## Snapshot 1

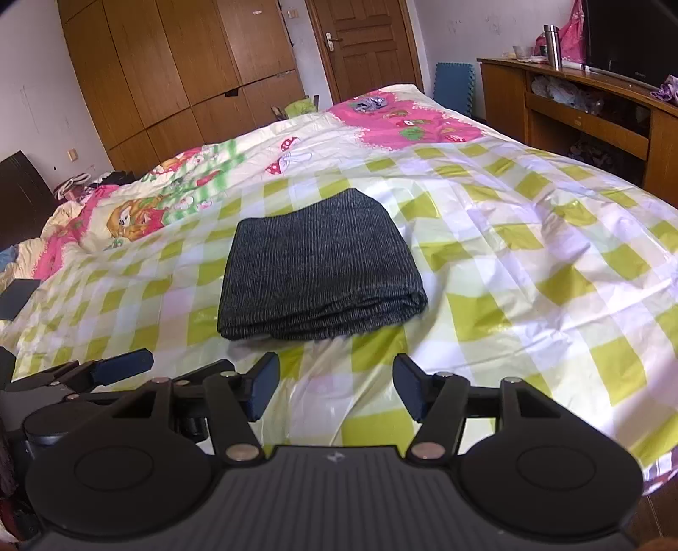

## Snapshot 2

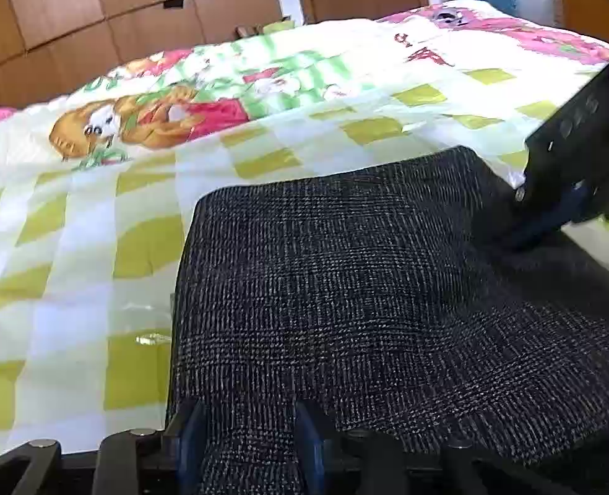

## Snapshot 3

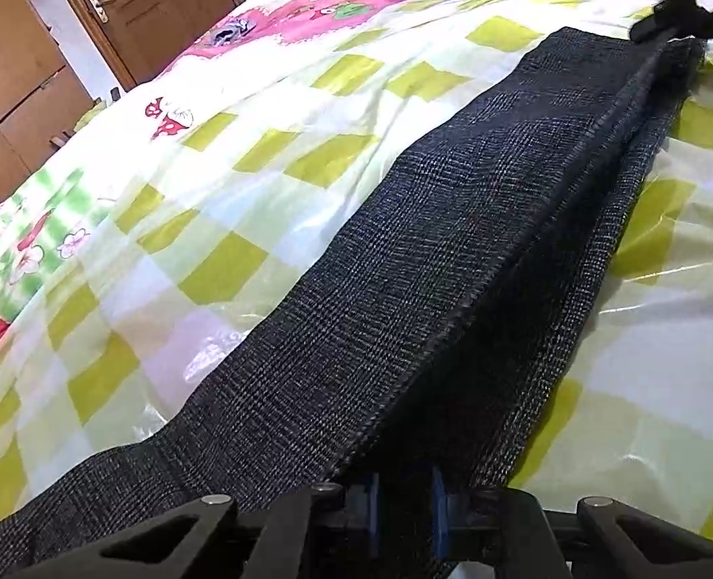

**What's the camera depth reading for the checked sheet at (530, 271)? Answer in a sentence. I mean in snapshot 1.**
The estimated depth of the checked sheet at (530, 271) from the camera is 0.302 m.

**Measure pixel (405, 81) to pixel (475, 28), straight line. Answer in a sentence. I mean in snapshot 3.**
The actual distance between pixel (405, 81) and pixel (475, 28) is close to 0.112 m.

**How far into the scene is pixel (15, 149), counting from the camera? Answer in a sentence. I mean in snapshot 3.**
Relative to the camera, pixel (15, 149) sits at a depth of 1.698 m.

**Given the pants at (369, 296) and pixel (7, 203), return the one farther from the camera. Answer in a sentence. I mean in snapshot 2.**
Given the pants at (369, 296) and pixel (7, 203), the farther one from the lens is pixel (7, 203).

